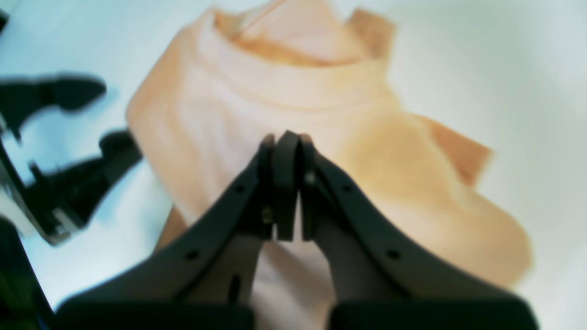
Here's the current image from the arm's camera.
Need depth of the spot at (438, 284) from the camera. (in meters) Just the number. 0.050
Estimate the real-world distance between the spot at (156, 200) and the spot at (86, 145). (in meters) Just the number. 0.124
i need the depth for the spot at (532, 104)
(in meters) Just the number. 0.156
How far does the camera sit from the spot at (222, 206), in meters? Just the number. 0.075
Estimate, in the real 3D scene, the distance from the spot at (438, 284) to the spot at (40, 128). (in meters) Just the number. 0.431
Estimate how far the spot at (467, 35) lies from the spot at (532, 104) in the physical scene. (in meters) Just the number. 0.064
